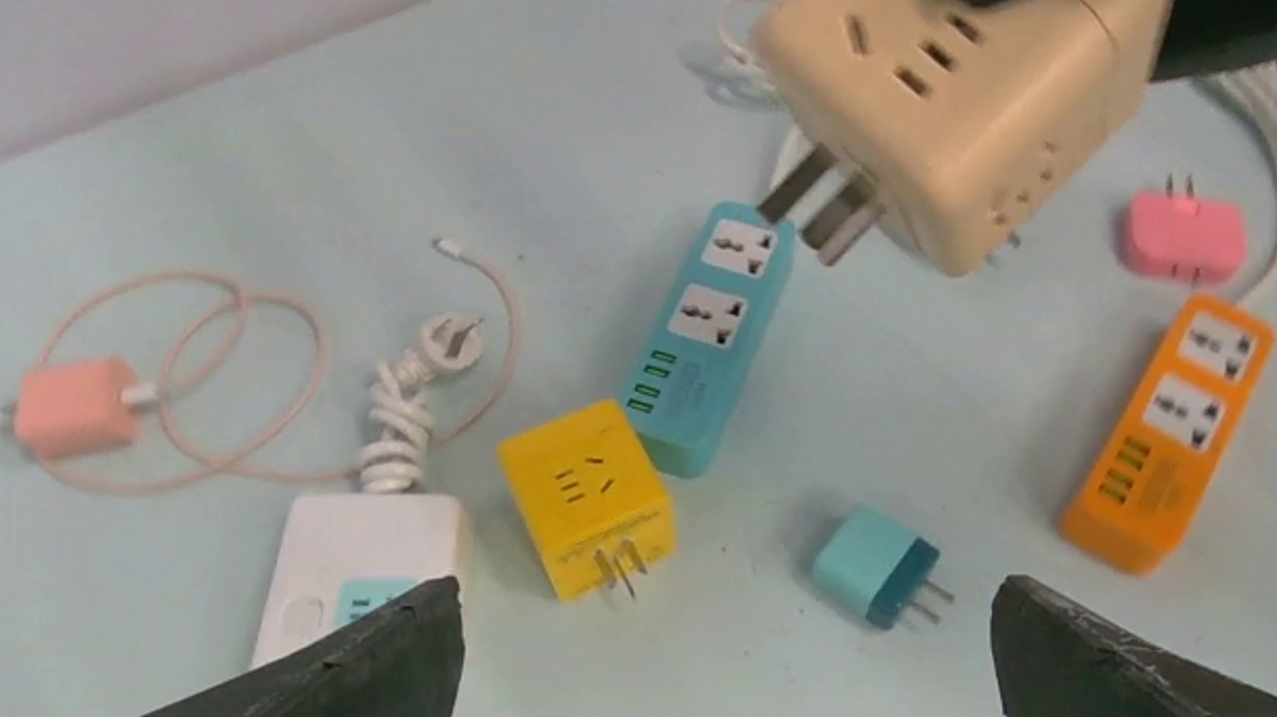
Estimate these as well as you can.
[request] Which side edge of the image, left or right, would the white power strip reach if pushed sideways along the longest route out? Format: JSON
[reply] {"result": "right"}
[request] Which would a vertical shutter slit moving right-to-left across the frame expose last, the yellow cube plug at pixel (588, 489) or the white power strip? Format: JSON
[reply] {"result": "the white power strip"}
